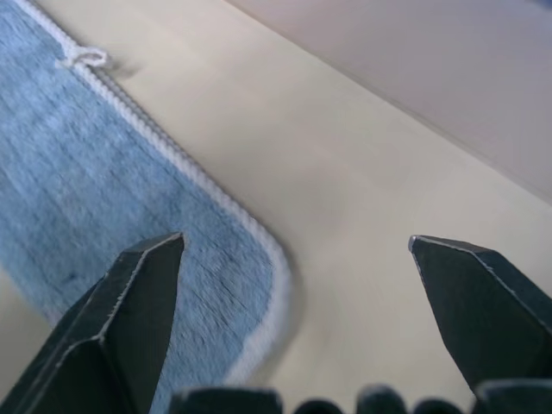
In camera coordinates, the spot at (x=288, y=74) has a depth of 22.9 cm.
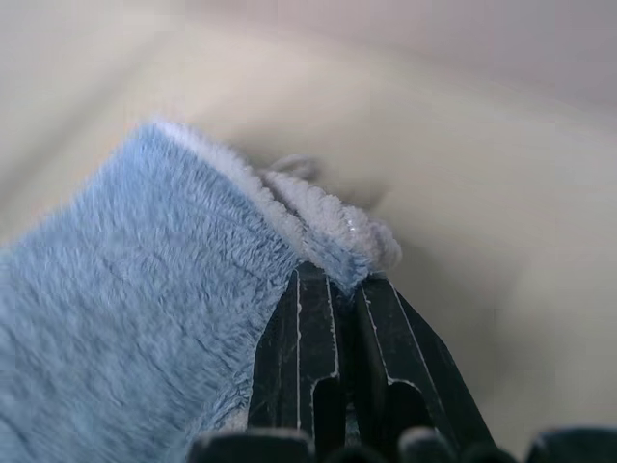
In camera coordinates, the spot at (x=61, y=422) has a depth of 9.1 cm.
